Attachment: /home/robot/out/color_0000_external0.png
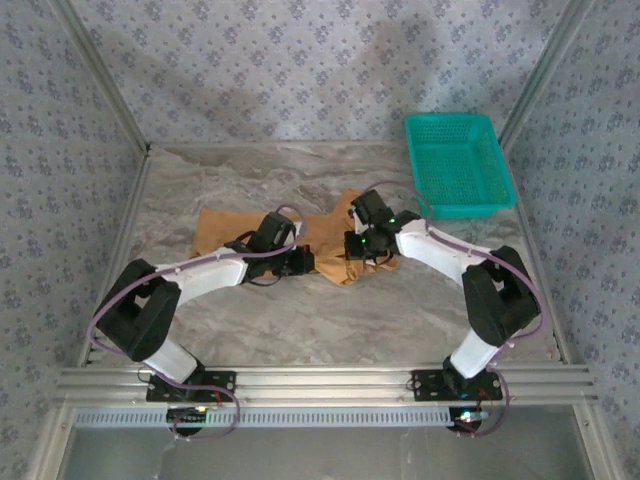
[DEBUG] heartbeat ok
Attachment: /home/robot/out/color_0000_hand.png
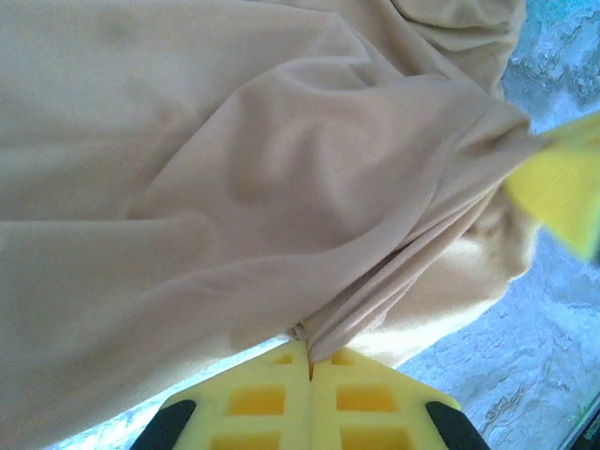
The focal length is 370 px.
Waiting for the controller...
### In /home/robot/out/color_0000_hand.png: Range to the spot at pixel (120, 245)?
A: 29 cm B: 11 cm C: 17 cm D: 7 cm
B

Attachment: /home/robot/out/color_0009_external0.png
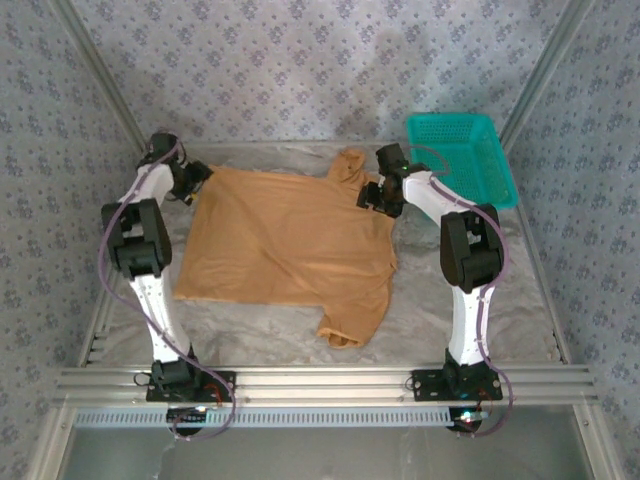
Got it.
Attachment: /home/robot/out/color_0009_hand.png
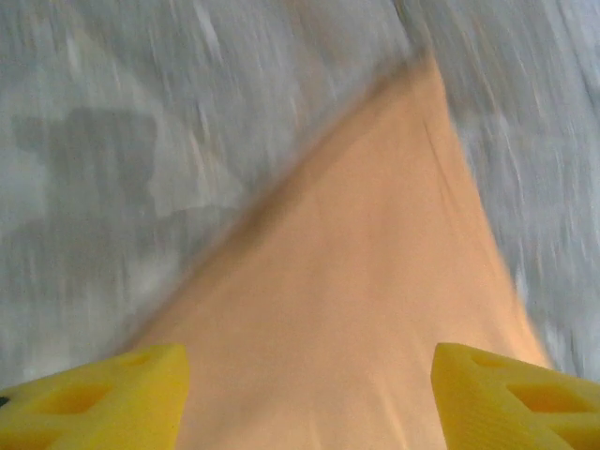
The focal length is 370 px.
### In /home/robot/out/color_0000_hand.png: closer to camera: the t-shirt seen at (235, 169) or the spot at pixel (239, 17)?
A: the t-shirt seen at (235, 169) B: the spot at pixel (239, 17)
A

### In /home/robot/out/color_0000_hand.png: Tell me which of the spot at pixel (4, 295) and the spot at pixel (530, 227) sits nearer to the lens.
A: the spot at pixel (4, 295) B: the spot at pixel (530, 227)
A

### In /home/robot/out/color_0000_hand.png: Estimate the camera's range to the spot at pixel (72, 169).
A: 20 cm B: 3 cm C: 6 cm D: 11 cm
D

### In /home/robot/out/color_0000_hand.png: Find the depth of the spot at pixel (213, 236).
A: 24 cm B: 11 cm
B

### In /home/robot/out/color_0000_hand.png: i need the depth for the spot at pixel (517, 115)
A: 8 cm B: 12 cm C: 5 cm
B

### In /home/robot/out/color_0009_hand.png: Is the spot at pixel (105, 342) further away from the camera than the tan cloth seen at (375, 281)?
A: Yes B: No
B

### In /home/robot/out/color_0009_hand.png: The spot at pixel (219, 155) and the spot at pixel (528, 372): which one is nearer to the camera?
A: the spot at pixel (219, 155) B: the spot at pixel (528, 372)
B

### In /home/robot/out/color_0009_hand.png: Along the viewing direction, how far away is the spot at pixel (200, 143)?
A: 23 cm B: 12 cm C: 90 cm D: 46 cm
B

